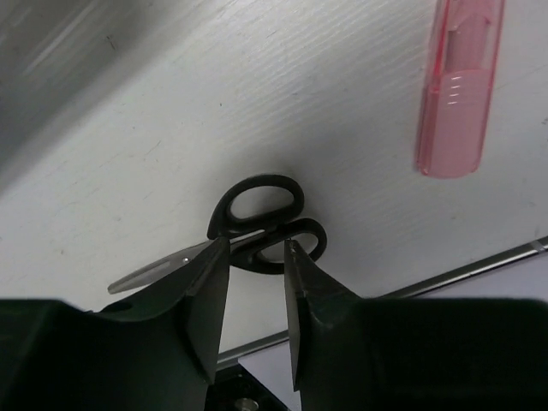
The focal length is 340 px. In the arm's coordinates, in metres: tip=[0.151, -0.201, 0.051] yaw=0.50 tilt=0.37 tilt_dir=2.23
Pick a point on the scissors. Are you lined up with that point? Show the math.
Scissors: pixel (278, 226)
Spot straight below the gripper: (263, 201)
Gap right in the image ≈ 0.008 m
Gap up in the image ≈ -0.014 m
Image right, in the arm's axes = (cos(yaw), sin(yaw)) = (cos(0.50), sin(0.50)) = (0.878, 0.479)
Image up, in the arm's axes = (-sin(yaw), cos(yaw)) = (-0.479, 0.878)
Move = gap right * image right + gap up * image up = 0.008 * (0.878, 0.479) + (-0.014) * (-0.479, 0.878) = (0.014, -0.008) m
New position = tip + move = (0.151, -0.201) + (0.014, -0.008) = (0.165, -0.209) m
Distance to move = sqrt(0.014^2 + (-0.008)^2) = 0.016 m
Lined up (within 0.02 m)? 0.016 < 0.02, so yes
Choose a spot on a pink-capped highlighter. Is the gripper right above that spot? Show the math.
Pink-capped highlighter: pixel (467, 25)
Spot straight below the gripper: (263, 201)
Gap right in the image ≈ 0.079 m
Gap up in the image ≈ 0.087 m
Image right, in the arm's axes = (cos(yaw), sin(yaw)) = (cos(0.50), sin(0.50)) = (0.878, 0.479)
Image up, in the arm's axes = (-sin(yaw), cos(yaw)) = (-0.479, 0.878)
Move = gap right * image right + gap up * image up = 0.079 * (0.878, 0.479) + 0.087 * (-0.479, 0.878) = (0.028, 0.114) m
New position = tip + move = (0.151, -0.201) + (0.028, 0.114) = (0.179, -0.087) m
Distance to move = sqrt(0.028^2 + 0.114^2) = 0.117 m
Lined up (within 0.02 m)? 0.117 >= 0.02, so no
